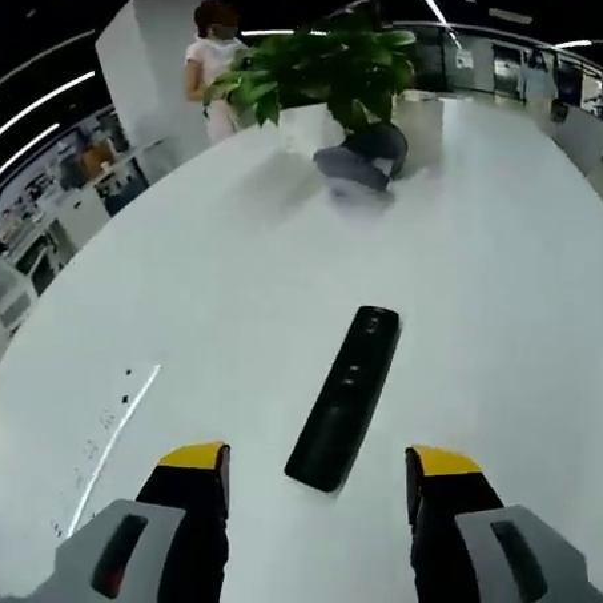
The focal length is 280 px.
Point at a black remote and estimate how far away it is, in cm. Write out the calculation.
Location: (344, 398)
Edge pixels: (323, 386), (375, 410)
Size in the image = √((375 − 323)² + (410 − 386)²) = 57 px
Actual size ≈ 4.3 cm
Depth = focal length × actual size ÷ size in the image = 280 × 4.3 ÷ 57 = 21.1 cm
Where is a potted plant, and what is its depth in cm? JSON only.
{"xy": [328, 71], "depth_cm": 31.8}
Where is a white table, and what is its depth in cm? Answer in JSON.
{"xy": [521, 297], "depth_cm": 23.4}
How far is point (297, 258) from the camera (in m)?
0.324
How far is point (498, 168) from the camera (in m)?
0.417
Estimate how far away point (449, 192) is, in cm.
37.3
